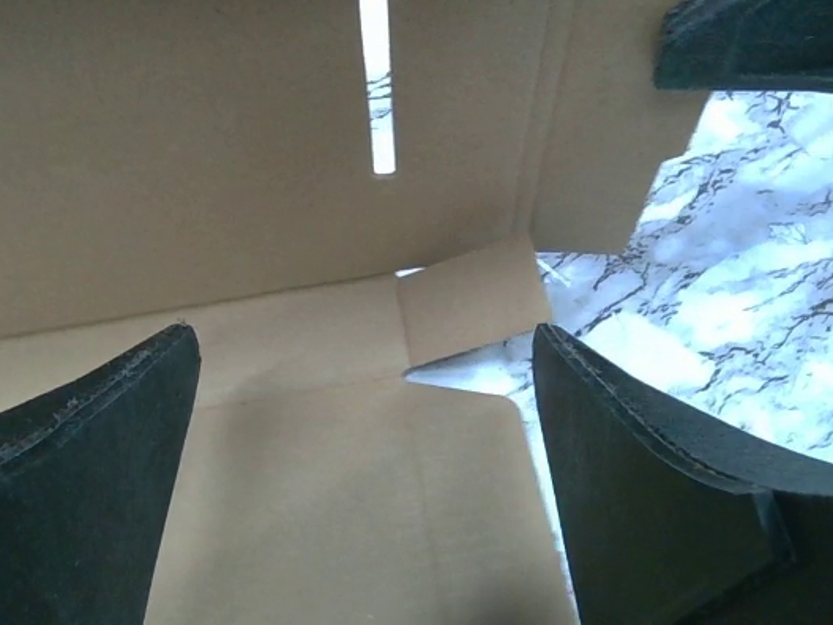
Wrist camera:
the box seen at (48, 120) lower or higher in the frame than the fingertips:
Higher.
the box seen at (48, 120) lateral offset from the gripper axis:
Left 58 millimeters.
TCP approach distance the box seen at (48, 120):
21 millimeters.
